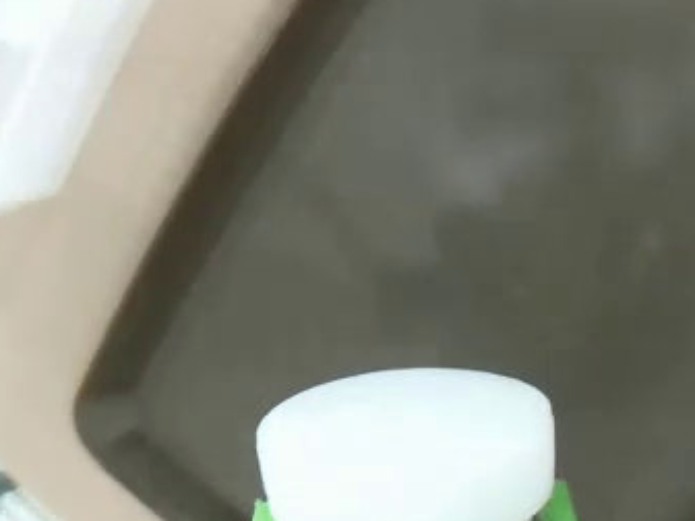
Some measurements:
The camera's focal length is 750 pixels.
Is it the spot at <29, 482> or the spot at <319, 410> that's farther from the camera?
the spot at <29, 482>
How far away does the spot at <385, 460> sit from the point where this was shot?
0.117 m
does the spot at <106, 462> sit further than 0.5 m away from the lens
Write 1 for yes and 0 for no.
0
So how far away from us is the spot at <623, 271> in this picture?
0.294 m
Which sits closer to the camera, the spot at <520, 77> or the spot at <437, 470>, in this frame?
the spot at <437, 470>
